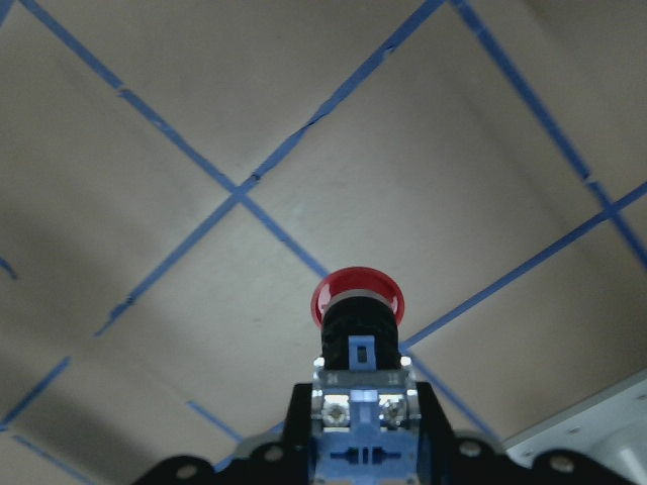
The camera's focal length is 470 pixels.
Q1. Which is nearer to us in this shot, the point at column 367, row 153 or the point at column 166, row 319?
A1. the point at column 367, row 153

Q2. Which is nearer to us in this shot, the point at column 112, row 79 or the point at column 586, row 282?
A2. the point at column 112, row 79

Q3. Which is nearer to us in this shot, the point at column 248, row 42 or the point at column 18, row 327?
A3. the point at column 248, row 42

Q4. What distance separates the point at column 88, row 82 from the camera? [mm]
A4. 392 mm

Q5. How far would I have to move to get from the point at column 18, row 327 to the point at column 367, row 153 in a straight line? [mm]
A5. 411 mm

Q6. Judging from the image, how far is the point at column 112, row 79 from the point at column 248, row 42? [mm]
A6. 119 mm

